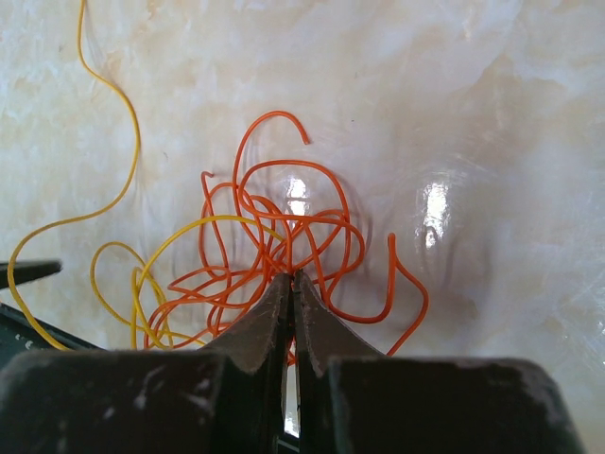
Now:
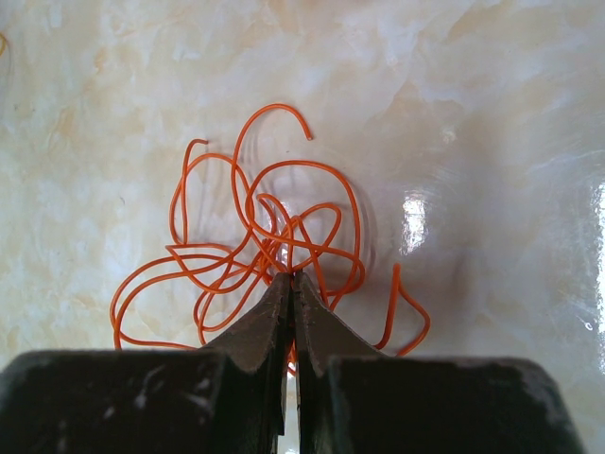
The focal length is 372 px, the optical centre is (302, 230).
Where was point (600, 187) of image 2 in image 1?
out of view
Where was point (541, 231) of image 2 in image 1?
out of view
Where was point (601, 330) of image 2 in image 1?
out of view
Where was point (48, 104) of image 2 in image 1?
[95, 47]
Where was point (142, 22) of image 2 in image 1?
out of view
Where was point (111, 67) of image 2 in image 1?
[165, 13]
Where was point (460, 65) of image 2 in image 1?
[571, 40]
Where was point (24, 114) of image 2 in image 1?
[68, 57]
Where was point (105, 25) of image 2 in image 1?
out of view
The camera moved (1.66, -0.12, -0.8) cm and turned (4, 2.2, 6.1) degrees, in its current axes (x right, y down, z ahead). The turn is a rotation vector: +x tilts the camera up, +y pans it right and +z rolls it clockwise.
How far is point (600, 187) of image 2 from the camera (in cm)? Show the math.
In image 1: out of view, so can't triangulate
Depth: about 10.9 cm
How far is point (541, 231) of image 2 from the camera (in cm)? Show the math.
In image 1: out of view, so can't triangulate
Depth: about 11.7 cm
